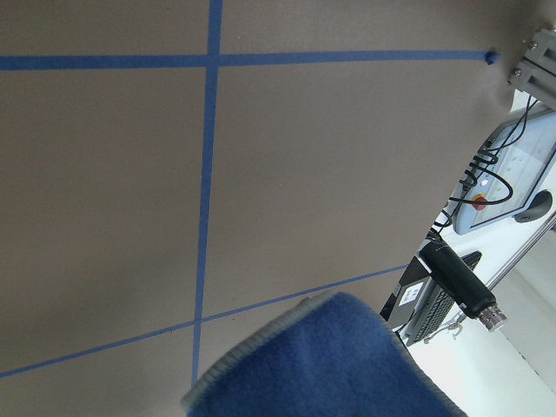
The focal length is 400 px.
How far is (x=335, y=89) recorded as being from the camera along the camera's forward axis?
396 millimetres

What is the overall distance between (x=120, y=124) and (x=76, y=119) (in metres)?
0.033

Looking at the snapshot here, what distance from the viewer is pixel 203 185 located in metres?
0.411

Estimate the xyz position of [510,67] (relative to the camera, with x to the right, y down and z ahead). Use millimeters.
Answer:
(275, -170, 477)

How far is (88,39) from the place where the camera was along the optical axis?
27.7 centimetres

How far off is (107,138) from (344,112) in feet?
0.761

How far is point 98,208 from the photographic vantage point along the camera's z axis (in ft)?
1.235

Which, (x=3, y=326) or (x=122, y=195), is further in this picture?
(x=3, y=326)

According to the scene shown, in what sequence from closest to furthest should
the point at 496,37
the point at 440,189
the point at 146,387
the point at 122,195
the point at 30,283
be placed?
the point at 122,195 < the point at 30,283 < the point at 496,37 < the point at 440,189 < the point at 146,387

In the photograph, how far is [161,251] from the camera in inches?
17.77

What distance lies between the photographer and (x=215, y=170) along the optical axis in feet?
1.324

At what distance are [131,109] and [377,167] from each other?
306mm

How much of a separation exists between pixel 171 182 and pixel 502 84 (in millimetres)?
412

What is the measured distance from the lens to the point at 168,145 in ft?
1.185

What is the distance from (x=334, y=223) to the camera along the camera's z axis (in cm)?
55.6

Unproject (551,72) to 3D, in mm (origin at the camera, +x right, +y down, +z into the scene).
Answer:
(303, -154, 447)

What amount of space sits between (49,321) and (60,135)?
0.248 m

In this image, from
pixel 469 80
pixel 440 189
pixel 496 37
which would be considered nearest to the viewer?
pixel 496 37

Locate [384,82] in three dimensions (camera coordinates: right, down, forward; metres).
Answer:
(0.109, -0.132, 0.416)

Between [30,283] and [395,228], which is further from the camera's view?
[395,228]

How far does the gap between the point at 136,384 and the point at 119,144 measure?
0.455 m

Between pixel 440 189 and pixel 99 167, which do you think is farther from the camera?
pixel 440 189

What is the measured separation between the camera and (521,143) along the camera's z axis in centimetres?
76.7
